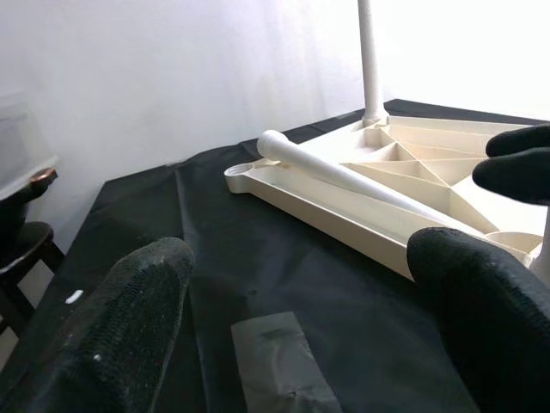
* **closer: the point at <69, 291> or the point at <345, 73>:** point at <69, 291>
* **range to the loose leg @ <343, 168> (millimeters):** 419
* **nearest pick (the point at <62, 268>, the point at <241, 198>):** point at <62, 268>
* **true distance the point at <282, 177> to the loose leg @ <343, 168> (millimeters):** 124
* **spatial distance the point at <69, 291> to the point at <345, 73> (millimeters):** 749
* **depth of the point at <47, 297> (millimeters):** 385
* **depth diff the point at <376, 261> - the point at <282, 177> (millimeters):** -200
